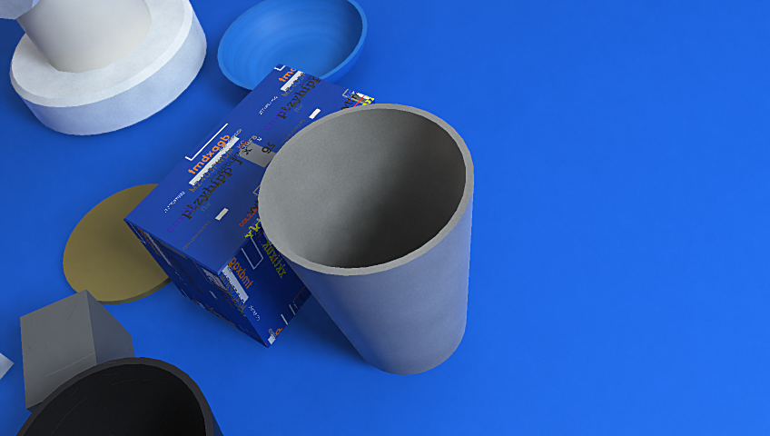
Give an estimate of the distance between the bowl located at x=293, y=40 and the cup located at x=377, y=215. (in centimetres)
21.7 centimeters
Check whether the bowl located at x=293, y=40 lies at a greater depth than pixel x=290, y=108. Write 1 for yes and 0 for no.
1
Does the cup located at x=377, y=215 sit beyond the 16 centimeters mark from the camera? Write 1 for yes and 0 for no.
1
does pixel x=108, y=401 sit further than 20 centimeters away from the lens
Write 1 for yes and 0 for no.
1
